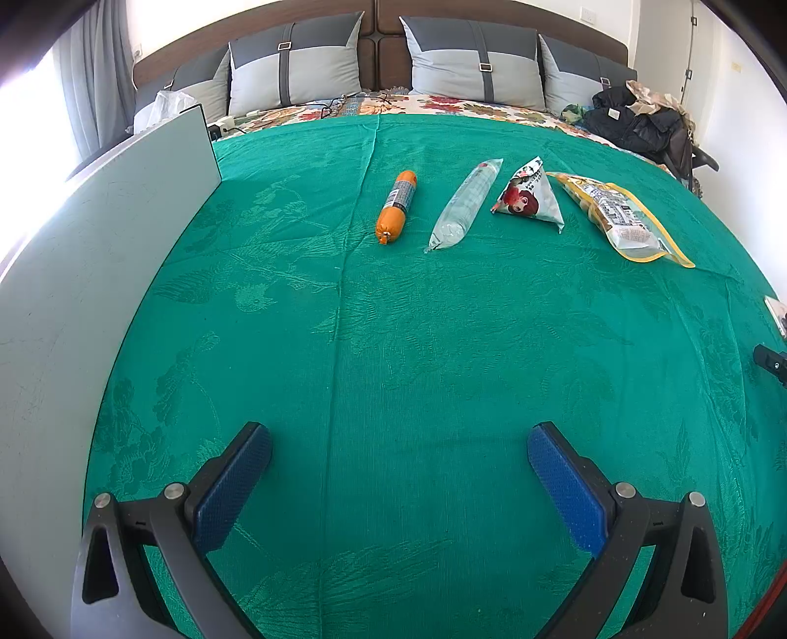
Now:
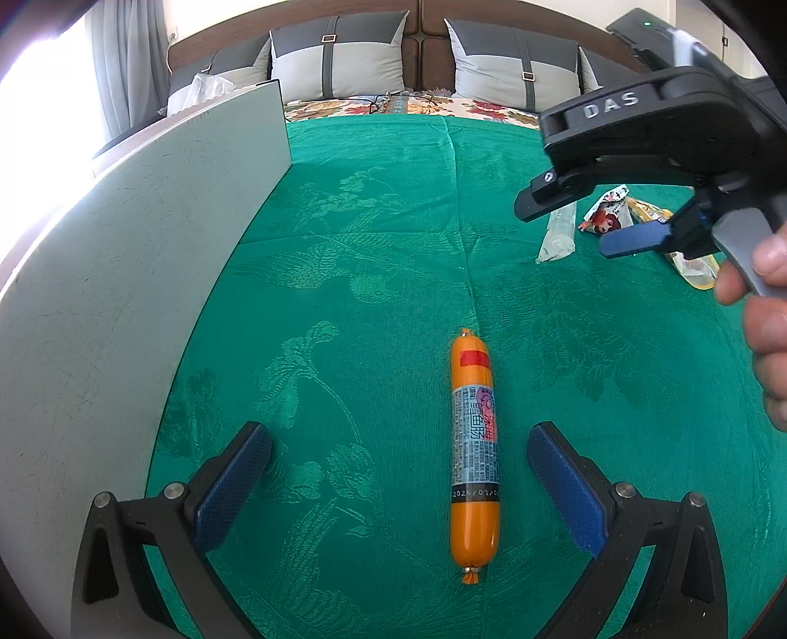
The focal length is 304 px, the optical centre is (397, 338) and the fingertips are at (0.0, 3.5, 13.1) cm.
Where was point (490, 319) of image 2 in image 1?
[355, 317]
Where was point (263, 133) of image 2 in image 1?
[184, 161]
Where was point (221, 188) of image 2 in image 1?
[141, 219]
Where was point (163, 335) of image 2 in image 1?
[93, 353]
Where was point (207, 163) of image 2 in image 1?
[125, 200]
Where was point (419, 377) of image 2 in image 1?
[276, 378]
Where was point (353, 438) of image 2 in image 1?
[216, 434]
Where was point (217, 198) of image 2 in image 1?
[137, 229]
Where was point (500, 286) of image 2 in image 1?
[374, 281]
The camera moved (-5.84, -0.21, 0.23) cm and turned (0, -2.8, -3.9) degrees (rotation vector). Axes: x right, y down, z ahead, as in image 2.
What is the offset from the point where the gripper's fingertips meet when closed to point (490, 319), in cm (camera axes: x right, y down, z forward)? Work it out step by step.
Match in image 1: (355, 317)
Lens distortion: small
Corrected for the turn = (355, 317) rotated by (0, 2.8, 3.9) degrees = (372, 315)
Shift in x = 372 - 490 = -118 px
Pixels from centre = 372 - 397 = -25 px
Depth = (focal length × move right - pixels from centre × move ahead) / shift = (304 × (-5.84) - (-25) × 0.23) / (-118) = (-1775.36 - (-5.75)) / (-118) = -1769.61 / (-118) = 15.0 cm
Right of the camera ≈ 4.8 cm
Down from the camera ≈ -1.0 cm
Offset = (right, down, depth) - fingertips = (4.8, -1.0, 15.0) - (0.0, 3.5, 13.1) = (4.8, -4.5, 1.9) cm
Between the fingers? no
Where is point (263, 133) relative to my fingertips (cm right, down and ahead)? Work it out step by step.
Match in image 1: (184, 161)
Lens distortion: too large to triangulate
Depth ≈ 19.1 cm
Right of the camera ≈ -11.2 cm
Down from the camera ≈ -17.1 cm
Offset = (right, down, depth) - fingertips = (-11.2, -17.1, 19.1) - (0.0, 3.5, 13.1) = (-11.2, -20.6, 6.0) cm
Between the fingers? no
